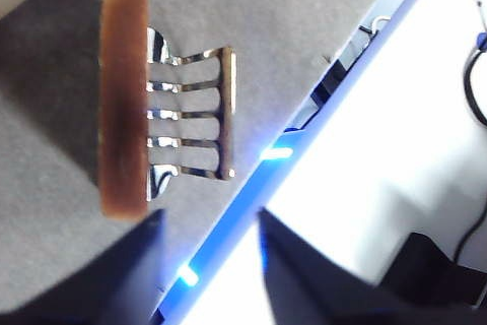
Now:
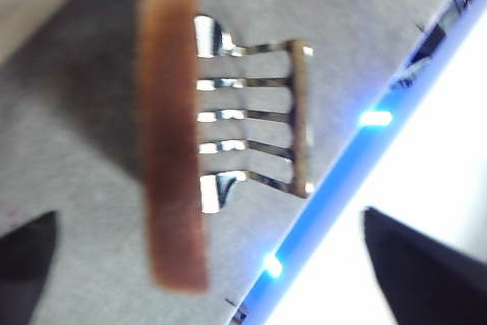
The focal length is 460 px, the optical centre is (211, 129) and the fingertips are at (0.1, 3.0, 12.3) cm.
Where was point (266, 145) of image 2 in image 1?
[197, 141]
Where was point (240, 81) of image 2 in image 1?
[177, 87]
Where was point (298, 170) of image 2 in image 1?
[224, 158]
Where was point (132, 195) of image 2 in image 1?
[74, 179]
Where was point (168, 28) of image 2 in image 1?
[127, 5]
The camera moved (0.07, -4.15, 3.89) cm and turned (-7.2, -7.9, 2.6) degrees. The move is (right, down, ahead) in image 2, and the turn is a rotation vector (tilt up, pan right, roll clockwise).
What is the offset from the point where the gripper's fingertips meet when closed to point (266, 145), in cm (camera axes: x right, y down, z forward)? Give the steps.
Same point in image 1: (197, 141)
Lens distortion: small
Without the rotation = (197, 141) rotated by (7.2, 7.9, -2.6) degrees = (260, 82)
Parallax in y = 82 - 145 = -63 px
Pixels from centre = 82 - 129 = -47 px
Depth = (focal length × move down - pixels from centre × move ahead) / parallax = (460 × (-4.15) - (-47) × 3.89) / (-63) = (-1909 - (-182.83)) / (-63) = -1726.17 / (-63) = 27.4 cm
Right of the camera = (x - centre x) × depth / focal length = (266 - 211) × 27.4 / 460 = 3.3 cm
Down from the camera = (y - centre y) × depth / focal length = (145 - 129) × 27.4 / 460 = 1.0 cm
Offset = (right, down, depth) - fingertips = (3.3, 1.0, 27.4) - (0.1, 3.0, 12.3) = (3.2, -2.0, 15.1) cm
Between the fingers? no
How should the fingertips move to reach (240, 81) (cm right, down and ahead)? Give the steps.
Same point in image 1: (177, 87)
Lens distortion: small
Without the rotation = (177, 87) rotated by (7.2, 7.9, -2.6) degrees = (237, 28)
Parallax in y = 28 - 81 = -53 px
Pixels from centre = 28 - 129 = -101 px
Depth = (focal length × move down - pixels from centre × move ahead) / parallax = (460 × (-4.15) - (-101) × 3.89) / (-53) = (-1909 - (-392.89)) / (-53) = -1516.11 / (-53) = 28.6 cm
Right of the camera = (x - centre x) × depth / focal length = (240 - 211) × 28.6 / 460 = 1.8 cm
Down from the camera = (y - centre y) × depth / focal length = (81 - 129) × 28.6 / 460 = -3.0 cm
Offset = (right, down, depth) - fingertips = (1.8, -3.0, 28.6) - (0.1, 3.0, 12.3) = (1.7, -6.0, 16.3) cm
Between the fingers? no
